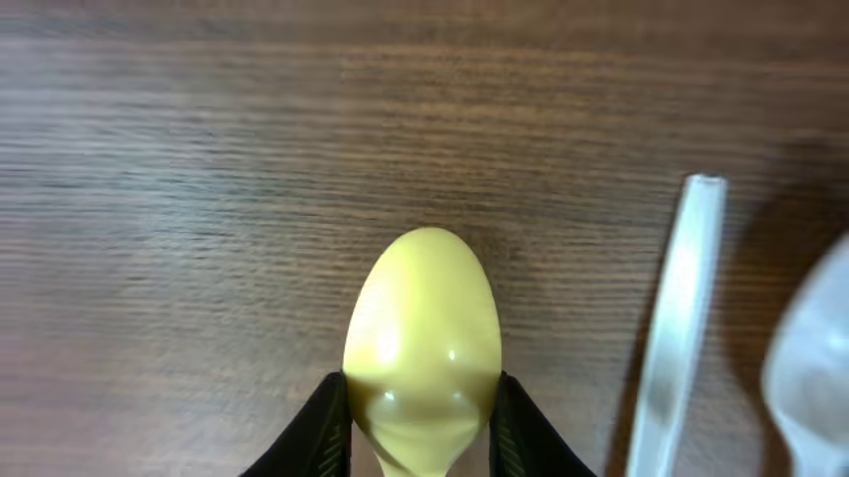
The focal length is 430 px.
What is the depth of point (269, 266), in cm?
11.2
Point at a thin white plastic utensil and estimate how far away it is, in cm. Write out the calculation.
Pixel: (682, 304)
Edges: (651, 322), (702, 332)
Size in pixels = √((702 - 651)² + (332 - 322)²) = 52 px
True size ≈ 1.3 cm
Depth = focal length · true size / size in pixels = 430 · 1.3 / 52 = 10.8 cm
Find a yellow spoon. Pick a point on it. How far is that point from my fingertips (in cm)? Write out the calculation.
Where the fingertips would meet: at (419, 394), depth ≈ 9.5 cm
Yellow spoon: at (422, 345), depth ≈ 8.7 cm
Forward = object depth - fingertip depth = 8.7 - 9.5 = -0.8 cm
Right of the fingertips ≈ 0.1 cm
Down from the fingertips ≈ -1.3 cm
Straight-line distance = √(forward² + right² + down²) = √((-0.8)² + 0.1² + (-1.3)²) = 1.5 cm
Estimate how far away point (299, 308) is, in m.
0.11
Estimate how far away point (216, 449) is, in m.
0.12
